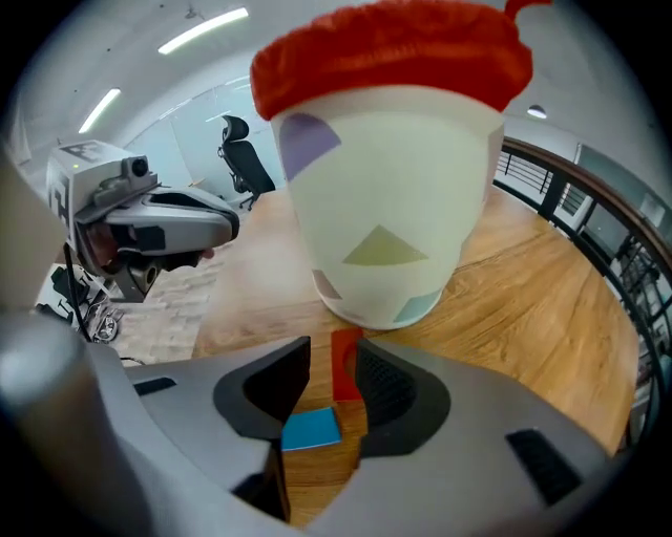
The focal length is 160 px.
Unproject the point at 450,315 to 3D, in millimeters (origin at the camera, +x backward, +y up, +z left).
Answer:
(-161, -64, -144)

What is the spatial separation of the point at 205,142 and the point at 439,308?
398.2 centimetres

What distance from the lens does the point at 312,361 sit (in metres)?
0.15

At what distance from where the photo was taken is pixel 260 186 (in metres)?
0.95

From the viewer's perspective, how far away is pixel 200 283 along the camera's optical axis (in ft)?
4.46

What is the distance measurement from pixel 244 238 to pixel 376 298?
332 millimetres

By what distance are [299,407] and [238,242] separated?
33.4 cm

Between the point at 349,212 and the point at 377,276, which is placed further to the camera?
the point at 377,276

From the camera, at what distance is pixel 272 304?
20.2 centimetres

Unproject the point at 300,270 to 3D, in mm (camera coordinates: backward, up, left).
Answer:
(-244, -12, 50)

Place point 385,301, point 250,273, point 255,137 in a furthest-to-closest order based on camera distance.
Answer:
point 255,137
point 250,273
point 385,301

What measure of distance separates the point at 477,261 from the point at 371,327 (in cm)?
22.1

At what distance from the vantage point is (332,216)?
87mm

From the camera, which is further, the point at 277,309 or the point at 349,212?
the point at 277,309

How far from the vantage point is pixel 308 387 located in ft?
0.42

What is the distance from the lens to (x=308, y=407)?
0.11 metres

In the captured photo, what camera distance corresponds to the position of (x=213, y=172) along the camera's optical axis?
251.3cm
